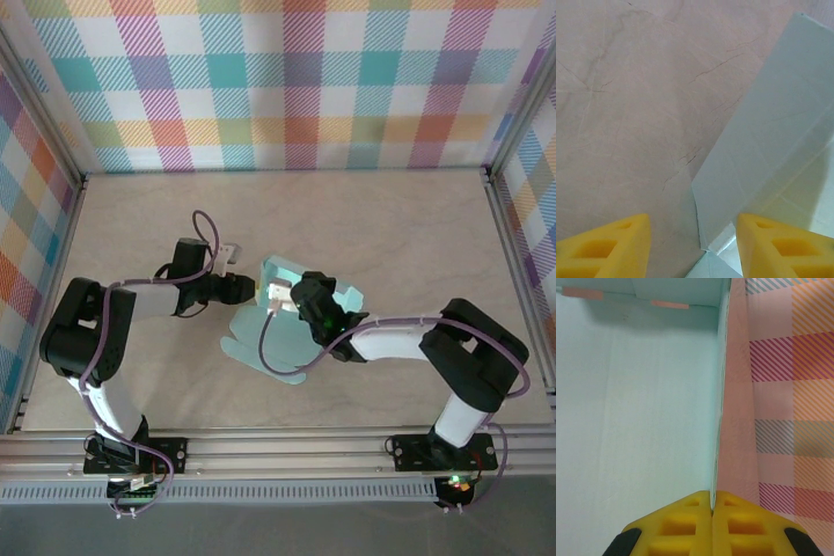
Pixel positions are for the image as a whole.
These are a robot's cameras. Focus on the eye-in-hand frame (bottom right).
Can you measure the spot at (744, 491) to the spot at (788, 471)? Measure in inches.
6.1 in

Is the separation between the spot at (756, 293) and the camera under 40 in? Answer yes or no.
yes

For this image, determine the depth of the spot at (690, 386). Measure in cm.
13.0 cm

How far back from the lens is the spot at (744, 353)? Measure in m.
0.424 m

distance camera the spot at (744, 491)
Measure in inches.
17.6 in

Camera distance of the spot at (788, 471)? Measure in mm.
534 mm

